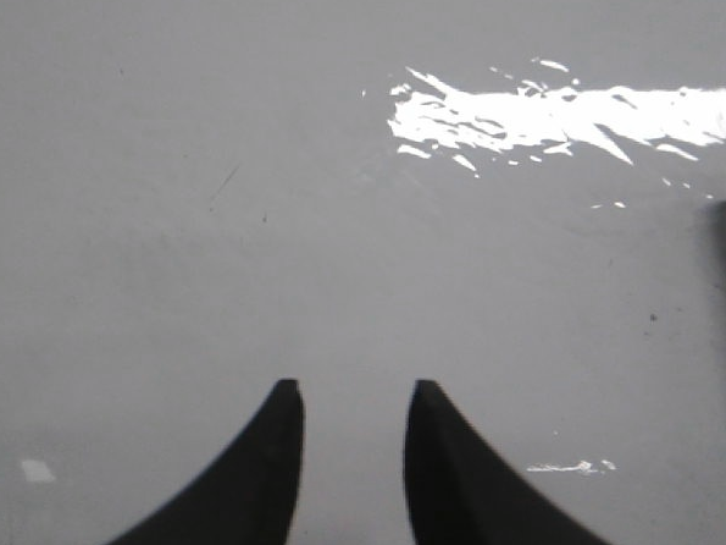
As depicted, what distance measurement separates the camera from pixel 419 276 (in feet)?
0.707

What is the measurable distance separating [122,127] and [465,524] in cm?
20.1

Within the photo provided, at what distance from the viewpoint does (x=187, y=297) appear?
213mm

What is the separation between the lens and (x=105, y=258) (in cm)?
21.5

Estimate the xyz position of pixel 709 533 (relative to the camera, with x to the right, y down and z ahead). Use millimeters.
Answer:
(114, 85, 203)

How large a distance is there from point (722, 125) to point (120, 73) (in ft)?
0.746

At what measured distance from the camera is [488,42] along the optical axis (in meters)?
0.231

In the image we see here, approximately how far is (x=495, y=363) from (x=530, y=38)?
0.125 m

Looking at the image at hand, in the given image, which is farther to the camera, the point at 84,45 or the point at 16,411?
the point at 84,45

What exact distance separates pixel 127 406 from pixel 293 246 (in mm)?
78

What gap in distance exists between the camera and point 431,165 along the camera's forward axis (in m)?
0.222

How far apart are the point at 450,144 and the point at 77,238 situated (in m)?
0.140

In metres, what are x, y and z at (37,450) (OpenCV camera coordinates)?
(-0.109, 0.059, 0.204)

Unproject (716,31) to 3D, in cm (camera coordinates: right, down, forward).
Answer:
(13.7, -9.3, 23.3)

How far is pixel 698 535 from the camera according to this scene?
7.99 inches

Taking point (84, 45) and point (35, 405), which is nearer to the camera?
point (35, 405)

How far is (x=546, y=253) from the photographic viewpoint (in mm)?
217

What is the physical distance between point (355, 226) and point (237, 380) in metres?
0.068

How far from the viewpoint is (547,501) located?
77mm

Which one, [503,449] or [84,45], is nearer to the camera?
[503,449]

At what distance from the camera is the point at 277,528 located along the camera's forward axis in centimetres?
8.8
